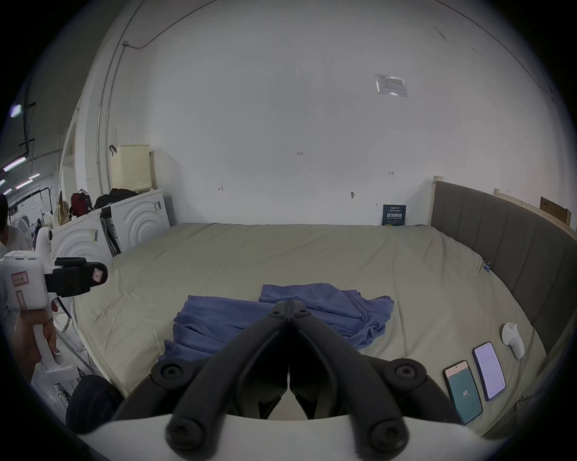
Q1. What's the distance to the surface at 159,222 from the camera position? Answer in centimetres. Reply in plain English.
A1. Approximately 124.3 centimetres.

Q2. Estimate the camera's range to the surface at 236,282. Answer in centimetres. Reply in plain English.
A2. Roughly 55.1 centimetres.

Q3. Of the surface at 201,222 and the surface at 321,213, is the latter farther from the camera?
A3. No

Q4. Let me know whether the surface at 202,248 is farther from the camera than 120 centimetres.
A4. No

